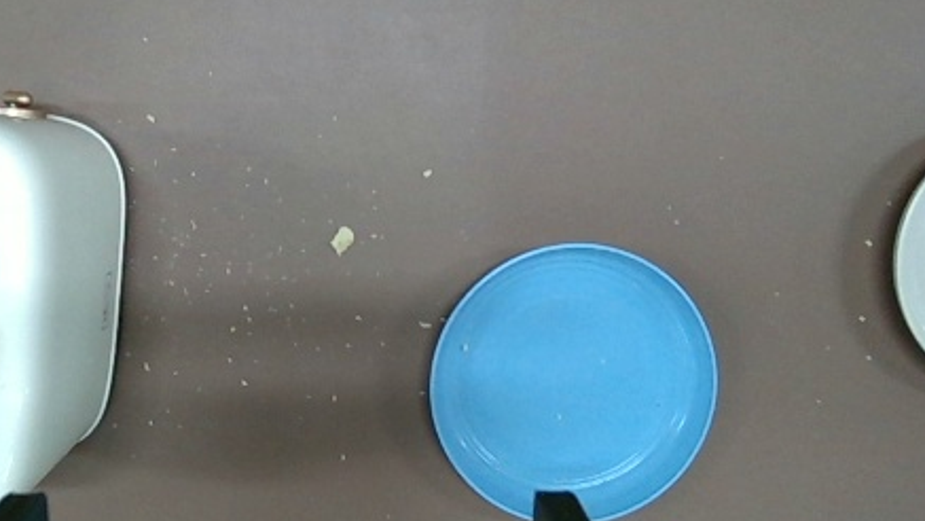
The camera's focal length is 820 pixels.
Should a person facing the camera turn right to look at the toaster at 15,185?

yes

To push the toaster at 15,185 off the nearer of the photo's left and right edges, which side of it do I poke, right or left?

right

